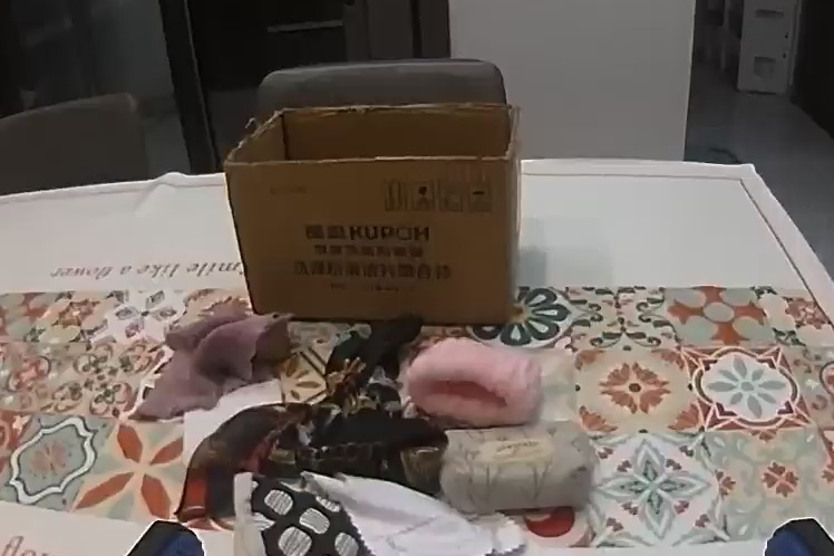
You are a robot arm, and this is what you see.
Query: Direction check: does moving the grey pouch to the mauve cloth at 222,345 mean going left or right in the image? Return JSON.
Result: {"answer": "left"}
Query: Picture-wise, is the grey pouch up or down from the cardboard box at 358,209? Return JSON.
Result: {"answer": "down"}
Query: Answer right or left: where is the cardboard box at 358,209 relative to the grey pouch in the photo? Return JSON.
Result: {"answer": "left"}
